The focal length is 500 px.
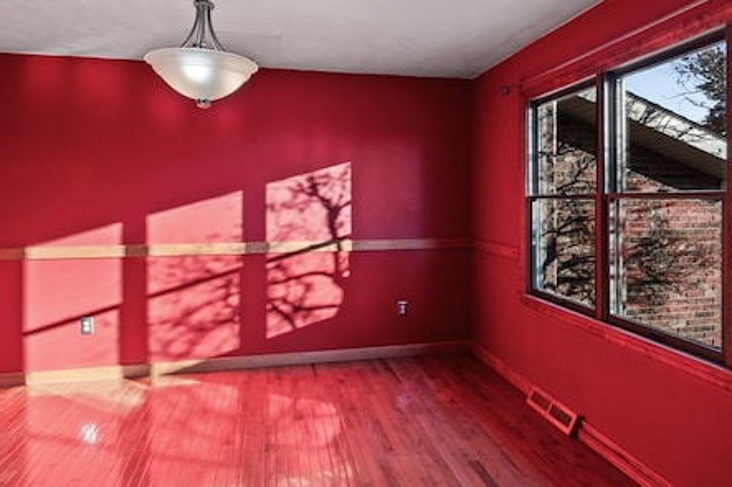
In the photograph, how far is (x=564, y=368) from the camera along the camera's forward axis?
3205 mm

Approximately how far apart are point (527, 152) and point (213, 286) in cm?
272

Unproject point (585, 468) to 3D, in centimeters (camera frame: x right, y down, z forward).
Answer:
(115, 116, 266)

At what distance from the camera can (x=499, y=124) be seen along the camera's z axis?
158 inches

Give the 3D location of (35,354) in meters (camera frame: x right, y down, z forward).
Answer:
(-2.53, 0.84, 3.96)

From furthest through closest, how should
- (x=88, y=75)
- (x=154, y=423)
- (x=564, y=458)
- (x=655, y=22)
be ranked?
(x=88, y=75) → (x=154, y=423) → (x=564, y=458) → (x=655, y=22)

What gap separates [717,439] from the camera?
6.94 feet

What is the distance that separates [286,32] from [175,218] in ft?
5.85

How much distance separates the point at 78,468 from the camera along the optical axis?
273cm

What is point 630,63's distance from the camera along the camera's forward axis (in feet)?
8.53

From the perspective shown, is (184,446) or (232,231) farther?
(232,231)

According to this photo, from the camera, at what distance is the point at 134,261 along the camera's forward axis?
4.04 meters

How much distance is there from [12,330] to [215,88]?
9.81ft

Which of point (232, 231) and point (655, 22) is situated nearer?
point (655, 22)

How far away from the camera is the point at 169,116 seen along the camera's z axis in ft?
13.2

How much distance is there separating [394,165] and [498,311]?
60.9 inches

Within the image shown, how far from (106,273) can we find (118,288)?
0.15m

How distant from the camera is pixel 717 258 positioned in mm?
2163

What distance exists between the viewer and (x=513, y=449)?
9.36ft

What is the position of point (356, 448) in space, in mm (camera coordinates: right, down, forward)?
(-53, 1141, 2899)

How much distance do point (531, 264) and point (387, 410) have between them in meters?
1.46

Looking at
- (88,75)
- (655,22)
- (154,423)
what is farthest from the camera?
(88,75)
